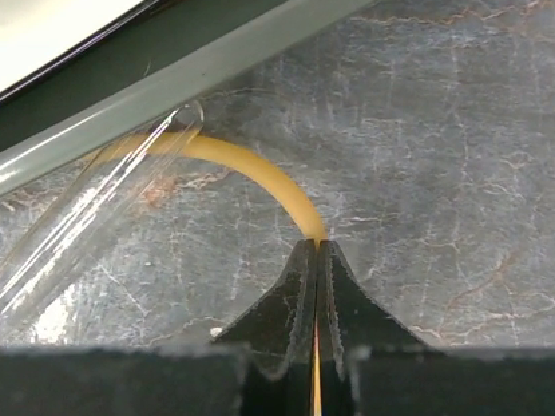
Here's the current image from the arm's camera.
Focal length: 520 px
3D distance between the spot at pixel (x=290, y=274) and the tan rubber tubing seen at (x=252, y=162) (cm) ... 6.8
3D distance between the dark tray seen at (x=302, y=14) and the spot at pixel (x=58, y=186) (cm) ... 11.8
3D distance between the spot at pixel (x=221, y=99) and the spot at pixel (x=310, y=312) (cm) ... 10.0
3D distance between the spot at pixel (x=14, y=74) and the spot at pixel (x=551, y=212) (cm) ... 17.2
farther object (the tan rubber tubing seen at (x=252, y=162) | the dark tray seen at (x=302, y=14)) ... tan rubber tubing
nearer item, the spot at pixel (x=58, y=186) vs the spot at pixel (x=310, y=312) ... spot at pixel (x=310, y=312)
